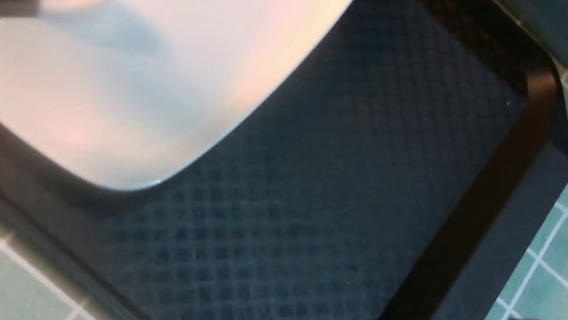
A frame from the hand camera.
distance camera the spot at pixel (x=157, y=195)
Use cm.
32.1cm.
distance camera the spot at pixel (x=555, y=50)
Use cm.
43.5cm.
distance camera the spot at pixel (x=473, y=39)
Use cm.
41.9cm.
distance camera the spot at pixel (x=527, y=75)
Use cm.
42.1cm.
distance camera the spot at pixel (x=470, y=10)
Use cm.
42.2cm.
distance camera the spot at pixel (x=65, y=69)
Use cm.
31.8cm.
